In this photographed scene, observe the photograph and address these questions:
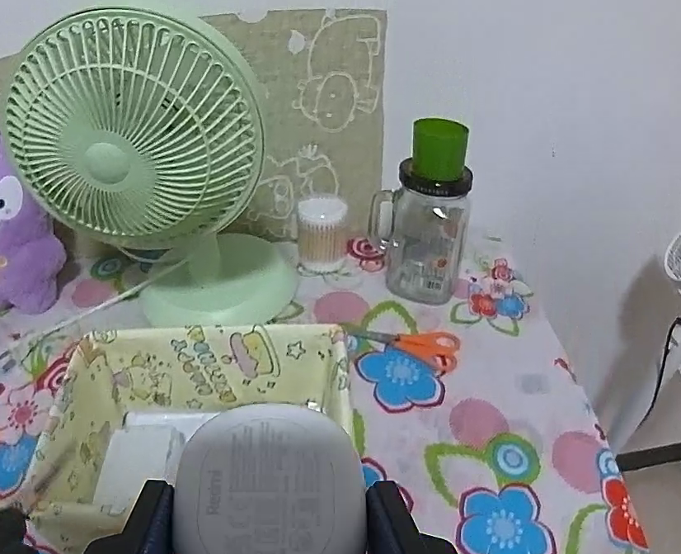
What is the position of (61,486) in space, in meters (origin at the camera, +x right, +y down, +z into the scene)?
(-0.178, 0.130, 0.269)

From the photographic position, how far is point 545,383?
0.452m

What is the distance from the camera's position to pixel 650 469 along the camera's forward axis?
117.3 centimetres

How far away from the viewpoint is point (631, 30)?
0.515m

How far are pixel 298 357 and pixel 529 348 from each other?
0.839ft

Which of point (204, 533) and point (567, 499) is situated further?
point (567, 499)

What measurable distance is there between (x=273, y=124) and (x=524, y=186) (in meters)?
0.332

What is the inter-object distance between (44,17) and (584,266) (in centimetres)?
79.1

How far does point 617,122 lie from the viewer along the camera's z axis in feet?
1.944

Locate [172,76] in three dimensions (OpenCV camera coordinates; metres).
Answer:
(-0.104, -0.135, 0.302)

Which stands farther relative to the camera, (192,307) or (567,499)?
(192,307)

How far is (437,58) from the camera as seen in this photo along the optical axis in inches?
21.07

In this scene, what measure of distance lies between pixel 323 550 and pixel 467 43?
562mm

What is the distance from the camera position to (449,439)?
1.309 feet

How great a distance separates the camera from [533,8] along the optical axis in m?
0.502

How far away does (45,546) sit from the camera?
294 mm

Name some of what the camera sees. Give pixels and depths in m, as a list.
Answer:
- grey earbud case [269, 518]: 0.098 m

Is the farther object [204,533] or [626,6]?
[626,6]
